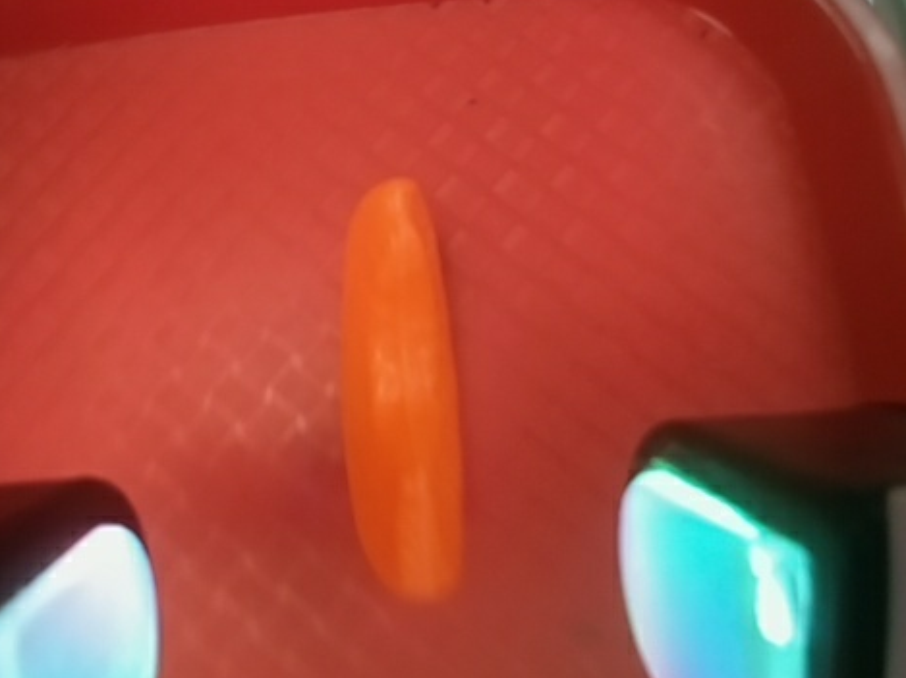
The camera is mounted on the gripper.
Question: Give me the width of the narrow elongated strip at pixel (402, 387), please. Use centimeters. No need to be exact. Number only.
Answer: 2

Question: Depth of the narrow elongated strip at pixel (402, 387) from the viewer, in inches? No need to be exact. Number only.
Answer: 4

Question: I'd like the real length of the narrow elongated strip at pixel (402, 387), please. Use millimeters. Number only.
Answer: 68

